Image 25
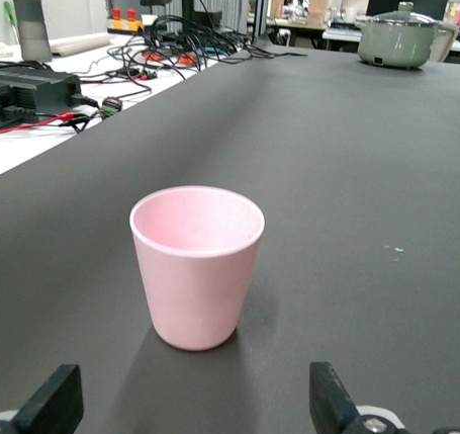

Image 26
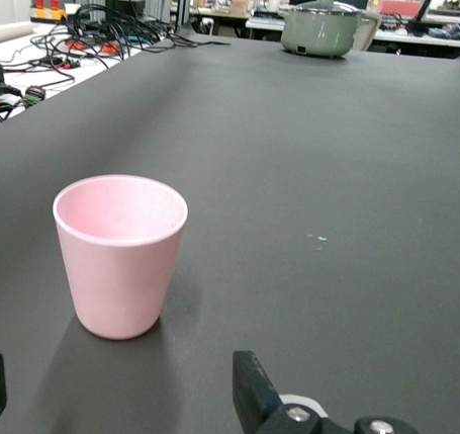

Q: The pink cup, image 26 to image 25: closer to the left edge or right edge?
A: right edge
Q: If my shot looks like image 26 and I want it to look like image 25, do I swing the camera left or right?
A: left
